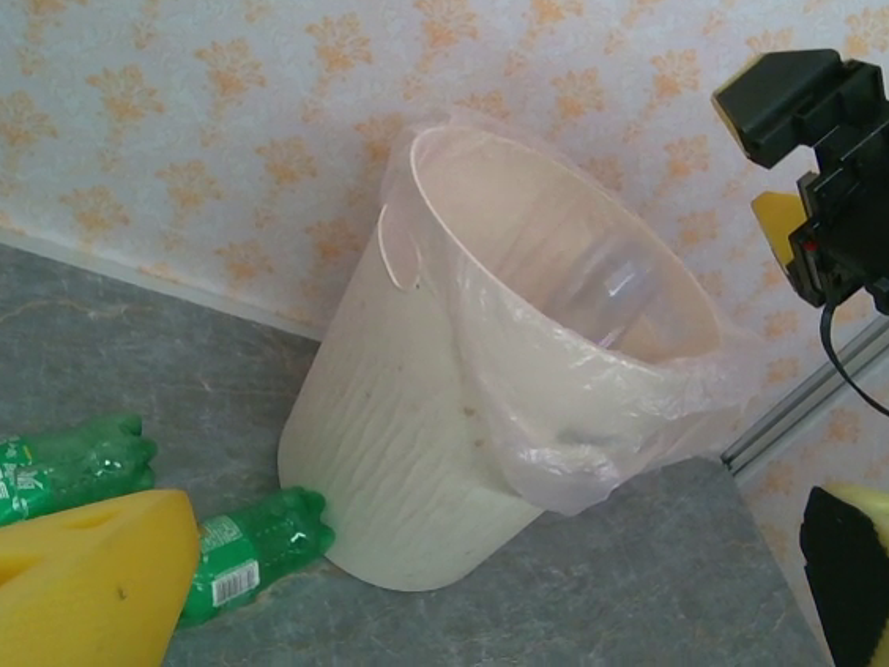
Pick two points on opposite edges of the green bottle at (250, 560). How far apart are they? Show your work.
Real size ≈ 5.5 cm
Endpoints: (230, 512), (263, 588)
Size in the image = √((263 - 230)² + (588 - 512)²) = 83 px
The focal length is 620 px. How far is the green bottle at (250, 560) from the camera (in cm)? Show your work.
Depth = focal length × real size / size in the image = 620 × 5.5 / 83 = 41.1 cm
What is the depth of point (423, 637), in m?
0.480
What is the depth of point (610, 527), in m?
0.687
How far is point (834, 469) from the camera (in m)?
0.849
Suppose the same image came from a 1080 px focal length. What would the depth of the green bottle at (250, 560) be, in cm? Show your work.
Depth = focal length × real size / size in the image = 1080 × 5.5 / 83 = 71.6 cm
